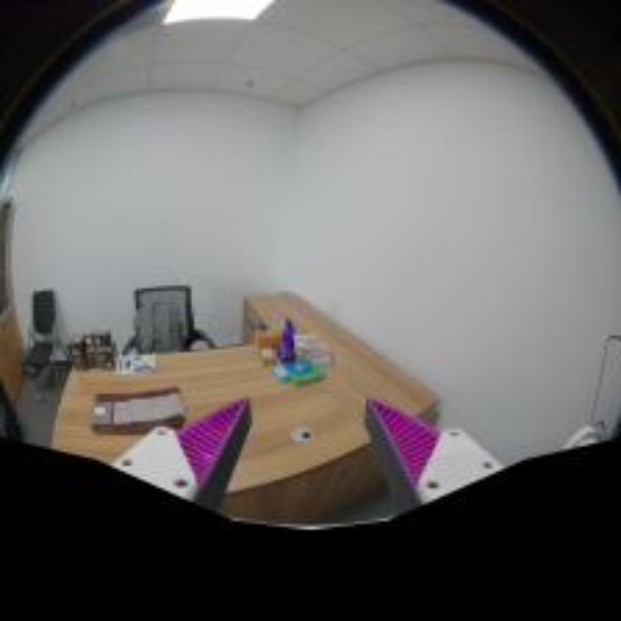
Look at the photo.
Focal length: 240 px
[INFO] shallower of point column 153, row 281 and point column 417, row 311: point column 417, row 311
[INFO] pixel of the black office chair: column 167, row 317
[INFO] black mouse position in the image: No black mouse in this image.
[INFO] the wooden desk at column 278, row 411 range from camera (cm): 79
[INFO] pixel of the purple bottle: column 286, row 342
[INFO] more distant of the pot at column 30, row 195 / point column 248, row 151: Can't see any pot.
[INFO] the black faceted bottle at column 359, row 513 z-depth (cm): No black faceted bottle in view.
